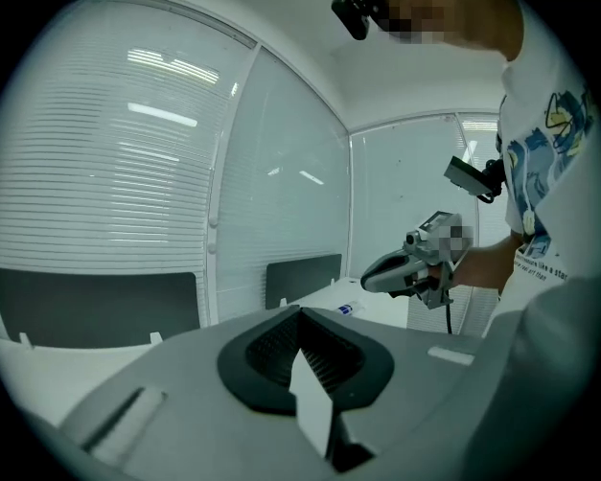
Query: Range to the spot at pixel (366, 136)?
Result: The camera is 1.241m from the spot at pixel (366, 136).
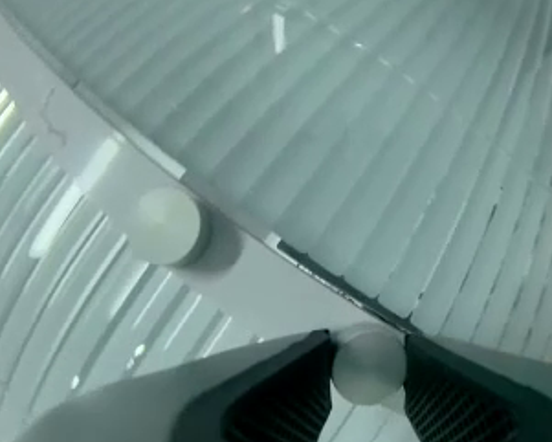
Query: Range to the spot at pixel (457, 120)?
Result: The camera is 0.151m from the spot at pixel (457, 120).
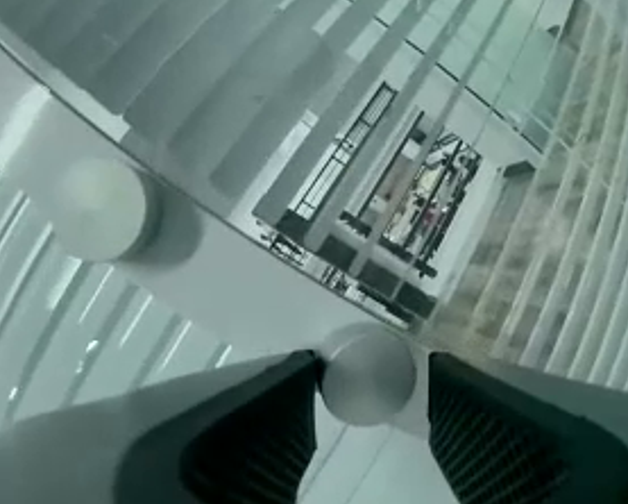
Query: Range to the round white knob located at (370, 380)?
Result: The camera is 0.117m from the round white knob located at (370, 380).
